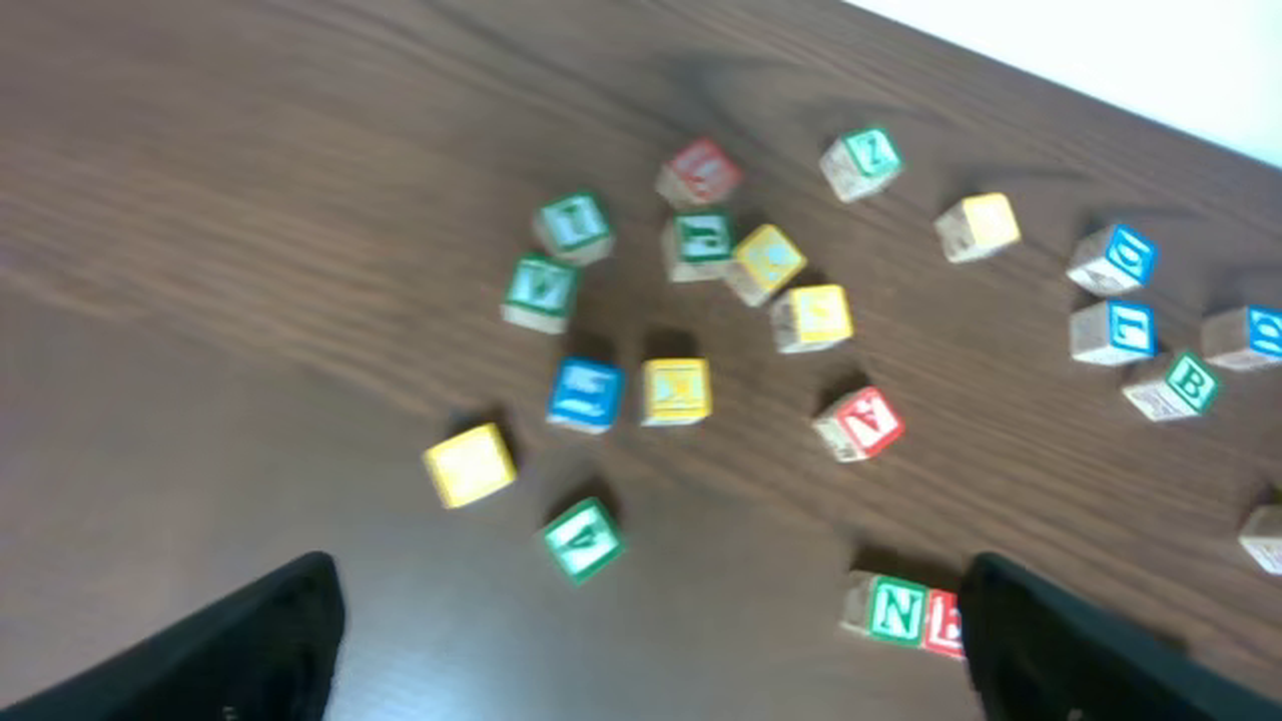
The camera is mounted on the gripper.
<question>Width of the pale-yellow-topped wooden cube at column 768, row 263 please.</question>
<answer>4.1 cm</answer>
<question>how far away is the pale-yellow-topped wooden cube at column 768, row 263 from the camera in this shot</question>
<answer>35.6 cm</answer>
